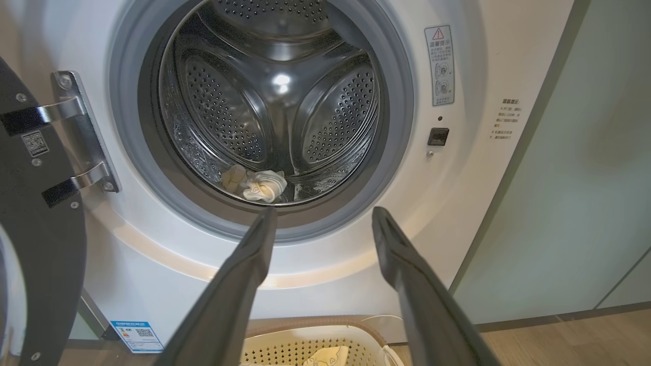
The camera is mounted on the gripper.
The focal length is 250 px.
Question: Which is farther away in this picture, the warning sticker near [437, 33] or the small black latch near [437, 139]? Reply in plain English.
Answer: Between the warning sticker near [437, 33] and the small black latch near [437, 139], the object deeper in the scene is the small black latch.

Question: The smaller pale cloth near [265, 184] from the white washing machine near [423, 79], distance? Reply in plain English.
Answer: Taking depth into account, the smaller pale cloth near [265, 184] and the white washing machine near [423, 79] are 27.5 cm apart.

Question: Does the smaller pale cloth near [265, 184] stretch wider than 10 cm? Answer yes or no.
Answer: No.

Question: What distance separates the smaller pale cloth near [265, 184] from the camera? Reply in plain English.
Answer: The smaller pale cloth near [265, 184] appears at a camera distance of 40.8 cm.

